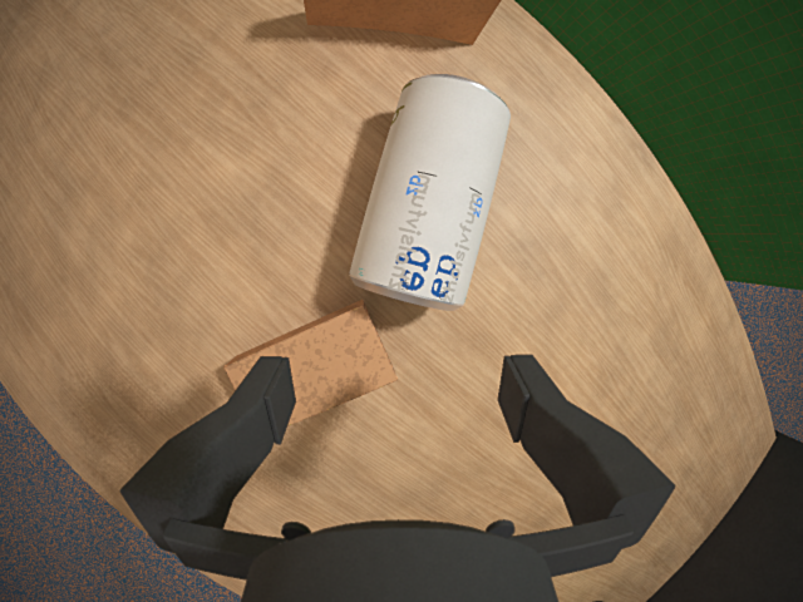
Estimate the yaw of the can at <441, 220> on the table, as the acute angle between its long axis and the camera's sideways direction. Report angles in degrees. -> 75
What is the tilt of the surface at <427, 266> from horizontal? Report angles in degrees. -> 2
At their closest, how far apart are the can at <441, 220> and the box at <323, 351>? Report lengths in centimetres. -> 1
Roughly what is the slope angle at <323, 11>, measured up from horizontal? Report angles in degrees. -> 90
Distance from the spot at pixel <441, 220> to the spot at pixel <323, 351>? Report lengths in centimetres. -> 10
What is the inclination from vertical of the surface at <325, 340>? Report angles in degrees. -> 90
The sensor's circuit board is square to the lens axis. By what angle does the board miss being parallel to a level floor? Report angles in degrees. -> 10
